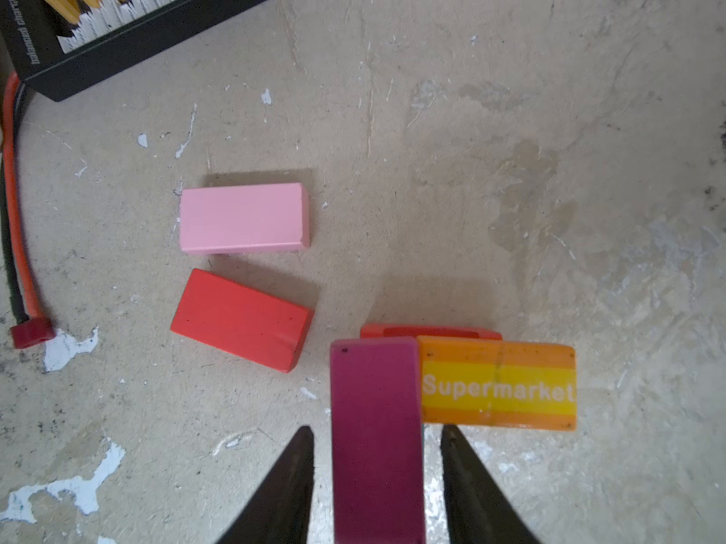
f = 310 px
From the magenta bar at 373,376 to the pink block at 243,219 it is 99 mm.
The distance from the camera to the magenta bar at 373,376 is 98 mm.
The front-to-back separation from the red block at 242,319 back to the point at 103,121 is 29 mm.
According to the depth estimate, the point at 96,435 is 162 mm from the camera.
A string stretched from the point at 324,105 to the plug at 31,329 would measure 184 mm.
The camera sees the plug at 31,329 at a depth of 160 mm.
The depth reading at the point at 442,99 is 167 mm.
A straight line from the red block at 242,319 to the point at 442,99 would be 151 mm long.
